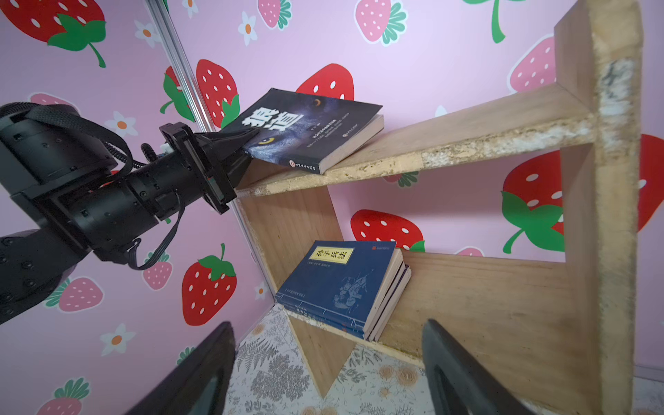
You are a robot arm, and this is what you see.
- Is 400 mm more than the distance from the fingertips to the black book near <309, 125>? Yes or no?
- Yes.
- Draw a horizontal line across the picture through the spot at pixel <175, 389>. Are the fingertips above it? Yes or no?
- Yes.
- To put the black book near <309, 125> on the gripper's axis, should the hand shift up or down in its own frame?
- Up.
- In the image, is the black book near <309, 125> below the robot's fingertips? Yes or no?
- No.
